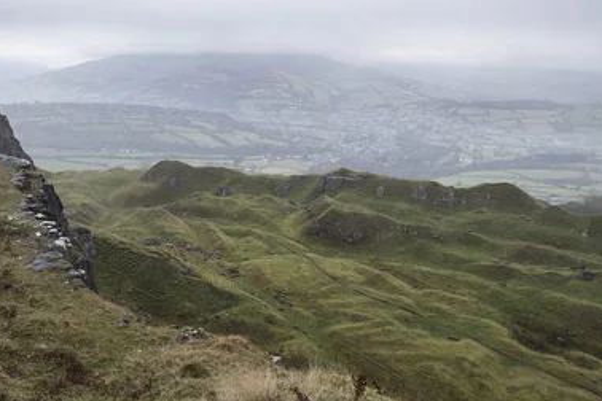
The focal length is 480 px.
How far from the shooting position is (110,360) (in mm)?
18635

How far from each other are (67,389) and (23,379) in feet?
5.38

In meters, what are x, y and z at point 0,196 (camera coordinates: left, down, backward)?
(22.58, -0.30, -33.50)

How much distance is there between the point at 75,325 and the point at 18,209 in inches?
626

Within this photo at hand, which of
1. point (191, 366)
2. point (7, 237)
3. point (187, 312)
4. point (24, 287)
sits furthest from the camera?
point (187, 312)

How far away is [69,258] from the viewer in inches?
1099

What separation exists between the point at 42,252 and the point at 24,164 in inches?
1021

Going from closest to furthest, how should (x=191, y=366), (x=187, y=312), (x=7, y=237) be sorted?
(x=191, y=366) → (x=7, y=237) → (x=187, y=312)

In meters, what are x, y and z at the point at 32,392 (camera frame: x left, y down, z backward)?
(8.86, 6.36, -14.71)

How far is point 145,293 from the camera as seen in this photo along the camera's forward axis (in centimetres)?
7522

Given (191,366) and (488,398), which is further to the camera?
(488,398)

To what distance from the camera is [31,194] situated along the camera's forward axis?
121ft

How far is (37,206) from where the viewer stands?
33564 mm

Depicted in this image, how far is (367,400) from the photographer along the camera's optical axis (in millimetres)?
12370

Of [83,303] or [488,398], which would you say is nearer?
[83,303]

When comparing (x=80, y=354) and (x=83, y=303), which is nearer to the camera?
(x=80, y=354)

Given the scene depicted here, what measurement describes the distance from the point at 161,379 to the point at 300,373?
5.81 metres

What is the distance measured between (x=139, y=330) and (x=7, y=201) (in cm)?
1885

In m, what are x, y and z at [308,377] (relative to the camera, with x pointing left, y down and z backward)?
(-0.14, 4.91, -13.35)

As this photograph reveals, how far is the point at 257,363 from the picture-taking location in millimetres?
20707

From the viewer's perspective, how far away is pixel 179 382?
1720 centimetres

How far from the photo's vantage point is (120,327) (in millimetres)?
21678

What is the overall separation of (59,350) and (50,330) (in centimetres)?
193
